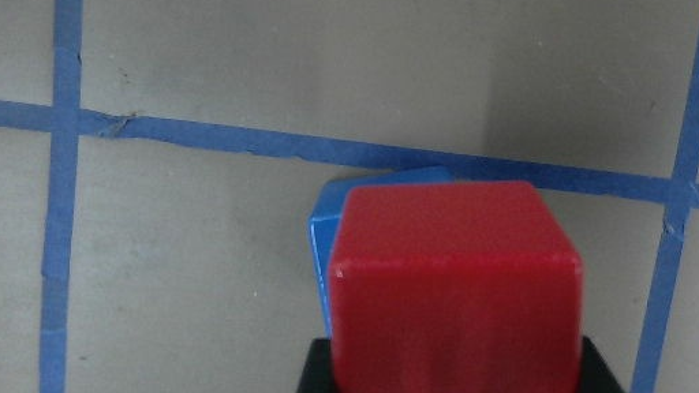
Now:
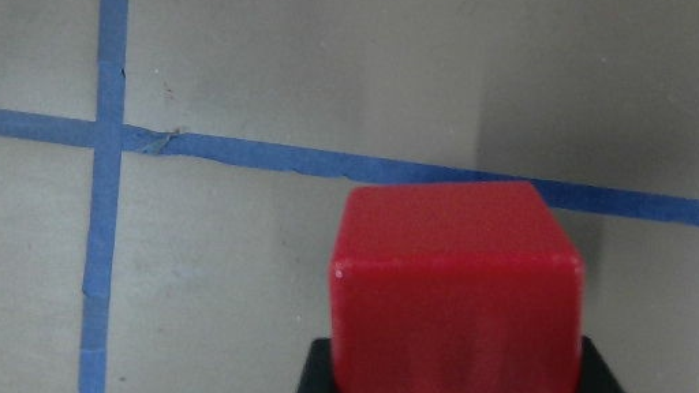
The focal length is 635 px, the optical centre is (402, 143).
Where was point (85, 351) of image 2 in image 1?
[45, 332]
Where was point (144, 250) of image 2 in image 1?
[102, 231]
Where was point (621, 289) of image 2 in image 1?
hidden
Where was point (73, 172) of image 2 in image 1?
[30, 156]
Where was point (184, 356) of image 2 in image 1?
[144, 334]
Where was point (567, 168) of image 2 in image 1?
[507, 146]
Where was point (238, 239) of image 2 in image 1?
[194, 219]
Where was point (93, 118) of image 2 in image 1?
[50, 102]
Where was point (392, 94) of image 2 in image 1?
[342, 78]
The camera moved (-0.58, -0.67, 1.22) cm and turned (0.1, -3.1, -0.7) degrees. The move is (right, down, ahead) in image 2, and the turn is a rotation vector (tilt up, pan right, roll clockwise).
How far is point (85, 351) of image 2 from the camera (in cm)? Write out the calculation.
Match in image 1: (45, 332)
Lens distortion: small
Without the rotation = (45, 332) rotated by (-0.1, 3.1, 0.7) degrees = (87, 324)
Shift in y = 324 - 351 = -27 px
Pixels from centre = 324 - 143 = 181 px
Depth = (focal length * move down - pixels from centre * move ahead) / shift = (635 * (-0.67) - 181 * 1.22) / (-27) = (-425.45 - 220.82) / (-27) = -646.27 / (-27) = 23.9 cm
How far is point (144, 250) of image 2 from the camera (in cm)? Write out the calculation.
Match in image 1: (102, 231)
Lens distortion: small
Without the rotation = (102, 231) rotated by (-0.1, 3.1, 0.7) degrees = (142, 227)
Shift in y = 227 - 250 = -23 px
Pixels from centre = 227 - 143 = 84 px
Depth = (focal length * move down - pixels from centre * move ahead) / shift = (635 * (-0.67) - 84 * 1.22) / (-23) = (-425.45 - 102.48) / (-23) = -527.93 / (-23) = 23.0 cm
